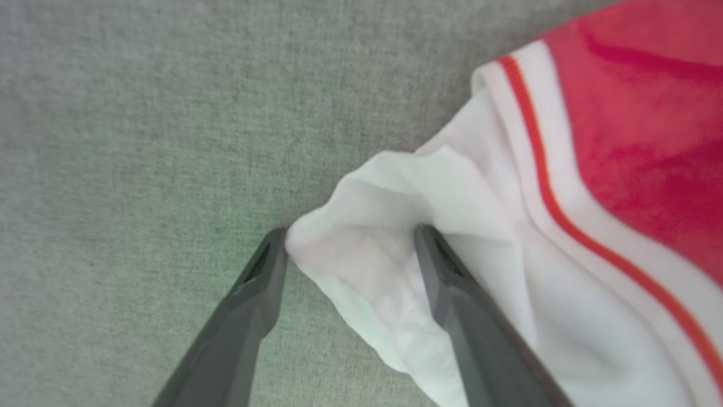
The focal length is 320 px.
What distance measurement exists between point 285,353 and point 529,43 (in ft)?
0.414

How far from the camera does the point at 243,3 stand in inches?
3.04

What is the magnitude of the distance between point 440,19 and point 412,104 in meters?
0.021

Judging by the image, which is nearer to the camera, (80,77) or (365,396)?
(80,77)

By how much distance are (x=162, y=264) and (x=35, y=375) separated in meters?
0.098

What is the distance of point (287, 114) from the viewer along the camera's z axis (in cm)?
8.6

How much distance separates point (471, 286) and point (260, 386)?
100mm

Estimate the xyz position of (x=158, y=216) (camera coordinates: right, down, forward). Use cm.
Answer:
(-6.3, 0.4, 9.7)

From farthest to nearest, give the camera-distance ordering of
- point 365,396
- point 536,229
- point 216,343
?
point 365,396
point 536,229
point 216,343

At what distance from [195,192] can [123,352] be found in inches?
3.16

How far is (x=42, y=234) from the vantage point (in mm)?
100

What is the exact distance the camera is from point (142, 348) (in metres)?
0.118

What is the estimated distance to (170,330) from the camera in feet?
0.373

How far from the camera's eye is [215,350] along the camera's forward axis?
6.3cm

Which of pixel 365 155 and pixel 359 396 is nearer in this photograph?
pixel 365 155

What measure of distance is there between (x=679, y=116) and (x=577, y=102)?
0.028 metres

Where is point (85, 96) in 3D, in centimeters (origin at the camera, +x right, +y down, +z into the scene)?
(-7.7, -3.0, 8.5)

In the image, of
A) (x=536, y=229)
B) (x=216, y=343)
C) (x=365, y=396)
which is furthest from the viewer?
(x=365, y=396)

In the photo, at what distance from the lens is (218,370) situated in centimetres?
6.1

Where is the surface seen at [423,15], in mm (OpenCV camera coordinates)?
(15, -46, 78)

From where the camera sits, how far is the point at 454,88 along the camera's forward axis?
8.4 cm

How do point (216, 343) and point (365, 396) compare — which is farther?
point (365, 396)

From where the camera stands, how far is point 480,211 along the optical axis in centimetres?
8.4
